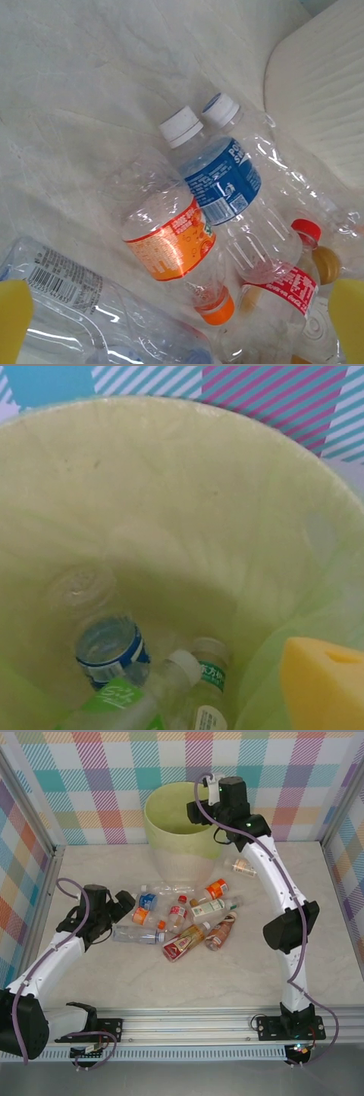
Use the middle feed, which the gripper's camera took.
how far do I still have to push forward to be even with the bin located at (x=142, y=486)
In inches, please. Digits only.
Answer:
8.8
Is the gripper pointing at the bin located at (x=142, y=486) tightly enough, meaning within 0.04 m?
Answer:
Nope
